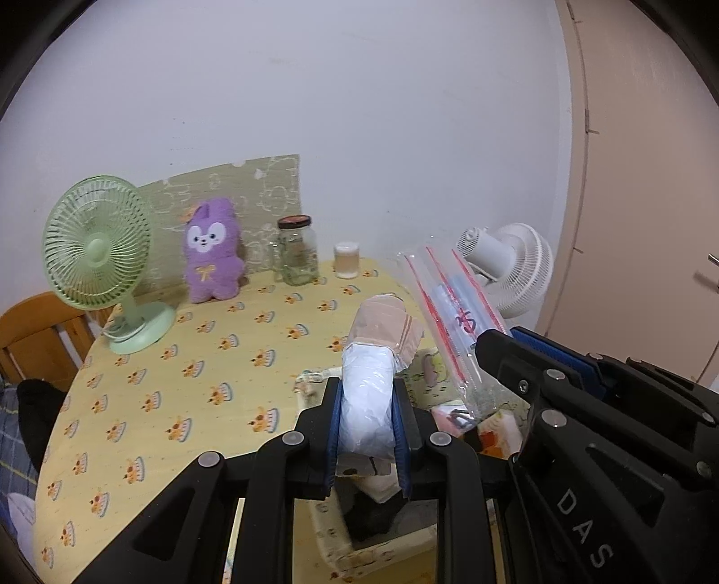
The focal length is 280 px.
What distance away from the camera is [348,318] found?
47.9 cm

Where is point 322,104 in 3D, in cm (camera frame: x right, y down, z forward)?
(-9.2, -48.8, 50.5)

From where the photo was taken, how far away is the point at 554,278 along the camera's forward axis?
3.364ft

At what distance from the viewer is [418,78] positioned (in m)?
0.522

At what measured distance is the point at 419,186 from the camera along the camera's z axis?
2.281 feet

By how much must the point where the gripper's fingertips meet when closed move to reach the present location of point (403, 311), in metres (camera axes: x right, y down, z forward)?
(0.021, -0.036, 0.007)

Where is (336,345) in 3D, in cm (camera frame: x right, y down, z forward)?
(-4.0, 4.8, 41.7)

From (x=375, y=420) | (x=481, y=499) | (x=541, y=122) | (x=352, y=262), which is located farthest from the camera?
(x=541, y=122)

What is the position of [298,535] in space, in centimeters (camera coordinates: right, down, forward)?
(-5.7, 19.7, 18.3)

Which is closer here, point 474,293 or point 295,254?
point 474,293

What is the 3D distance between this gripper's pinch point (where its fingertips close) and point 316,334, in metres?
0.319

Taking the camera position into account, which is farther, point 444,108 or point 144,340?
point 444,108

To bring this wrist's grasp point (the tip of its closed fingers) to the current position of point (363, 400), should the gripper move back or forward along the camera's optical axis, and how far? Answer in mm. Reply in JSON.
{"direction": "back", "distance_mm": 29}

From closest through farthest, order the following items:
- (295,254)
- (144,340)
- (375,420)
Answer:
1. (375,420)
2. (144,340)
3. (295,254)

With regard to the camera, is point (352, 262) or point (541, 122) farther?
point (541, 122)

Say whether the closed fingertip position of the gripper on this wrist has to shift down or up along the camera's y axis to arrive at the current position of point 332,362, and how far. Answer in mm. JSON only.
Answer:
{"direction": "down", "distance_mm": 33}

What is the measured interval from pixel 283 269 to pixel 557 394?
0.580m

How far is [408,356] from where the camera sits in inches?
5.03

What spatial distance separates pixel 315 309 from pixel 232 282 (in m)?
0.202

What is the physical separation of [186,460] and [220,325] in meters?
0.278

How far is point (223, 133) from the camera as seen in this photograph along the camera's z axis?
46.2 cm

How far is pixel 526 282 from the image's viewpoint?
621 mm

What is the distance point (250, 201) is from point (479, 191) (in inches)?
26.44

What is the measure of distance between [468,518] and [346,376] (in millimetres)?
80

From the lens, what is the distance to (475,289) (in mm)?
140

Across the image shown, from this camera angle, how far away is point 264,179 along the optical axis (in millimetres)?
557

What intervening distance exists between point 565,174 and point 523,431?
112.4cm
